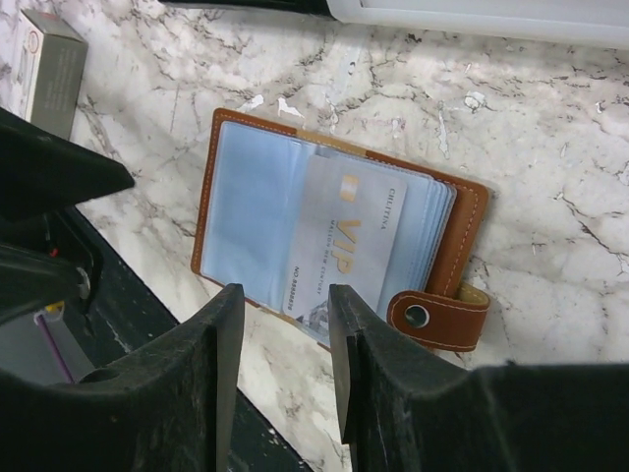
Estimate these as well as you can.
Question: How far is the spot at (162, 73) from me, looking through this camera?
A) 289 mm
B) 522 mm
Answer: A) 289 mm

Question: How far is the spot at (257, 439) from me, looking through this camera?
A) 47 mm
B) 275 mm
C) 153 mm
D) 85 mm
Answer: B) 275 mm

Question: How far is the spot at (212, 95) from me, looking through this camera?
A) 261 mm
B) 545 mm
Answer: A) 261 mm

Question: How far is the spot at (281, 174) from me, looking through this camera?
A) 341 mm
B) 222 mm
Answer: B) 222 mm

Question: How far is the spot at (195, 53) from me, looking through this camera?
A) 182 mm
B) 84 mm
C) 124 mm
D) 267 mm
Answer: D) 267 mm

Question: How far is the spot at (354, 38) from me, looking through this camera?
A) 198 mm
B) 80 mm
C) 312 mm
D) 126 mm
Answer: A) 198 mm

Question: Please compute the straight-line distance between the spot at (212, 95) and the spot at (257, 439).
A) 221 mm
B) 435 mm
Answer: A) 221 mm

